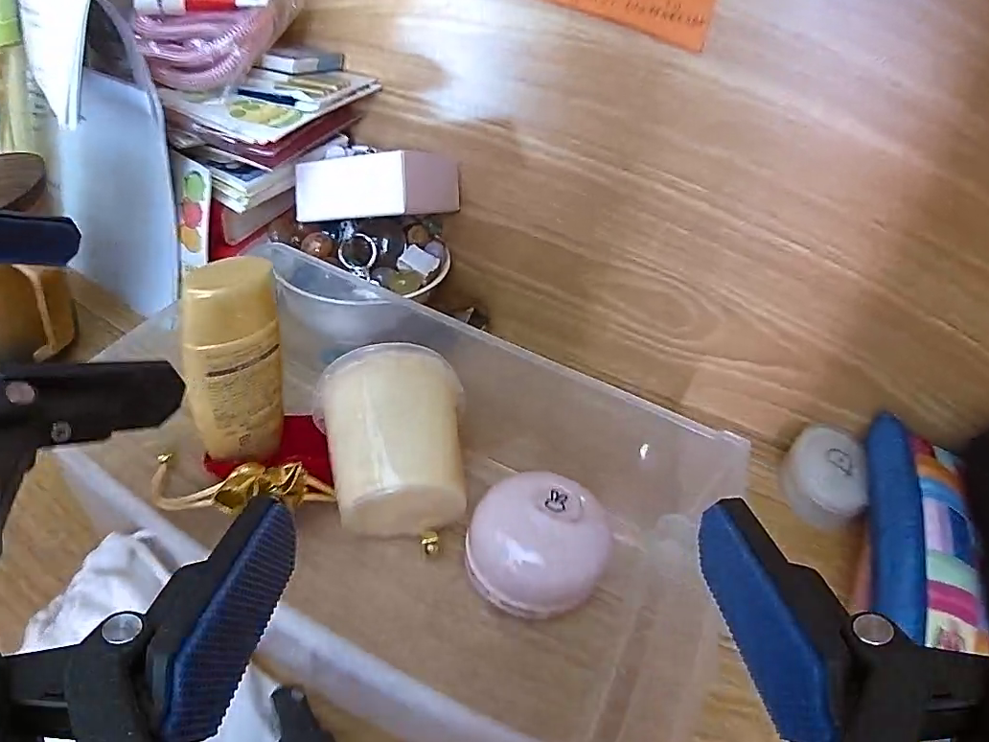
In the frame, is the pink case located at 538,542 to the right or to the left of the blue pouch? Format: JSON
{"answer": "left"}
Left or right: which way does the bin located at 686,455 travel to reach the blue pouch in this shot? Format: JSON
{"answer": "right"}
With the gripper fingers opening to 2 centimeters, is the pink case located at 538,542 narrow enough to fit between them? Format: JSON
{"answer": false}
